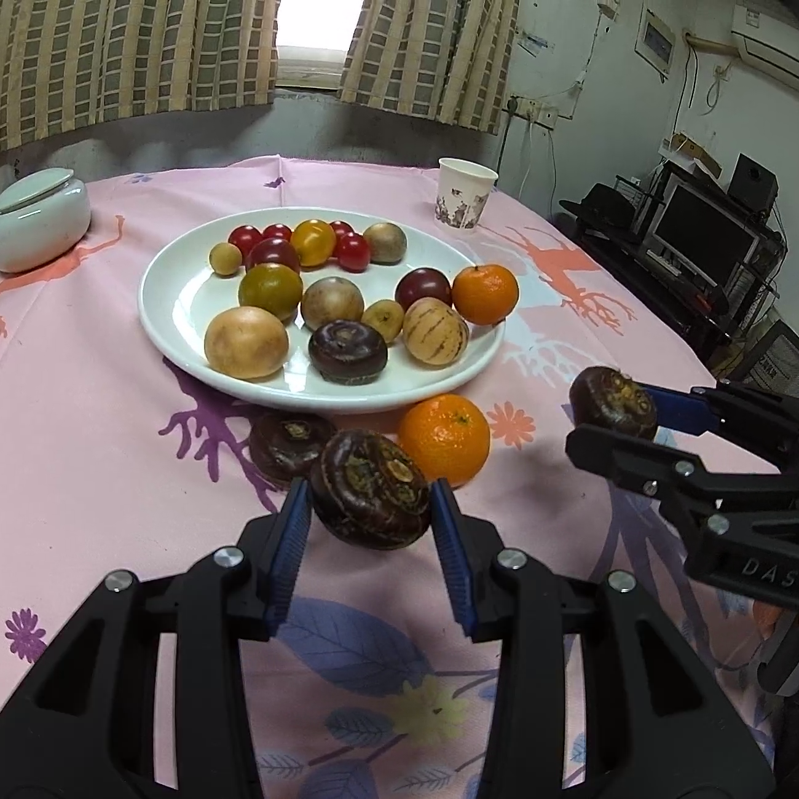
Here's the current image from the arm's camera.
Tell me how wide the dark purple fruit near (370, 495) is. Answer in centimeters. Maybe 3.9 cm.
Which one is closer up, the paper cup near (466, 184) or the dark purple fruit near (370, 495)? The dark purple fruit is closest.
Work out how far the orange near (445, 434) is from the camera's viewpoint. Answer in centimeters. Somewhere near 16.6 cm.
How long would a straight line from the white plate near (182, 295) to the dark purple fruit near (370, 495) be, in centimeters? Roughly 21.4 cm.
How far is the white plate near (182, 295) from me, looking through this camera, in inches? I'd say 9.5 in.
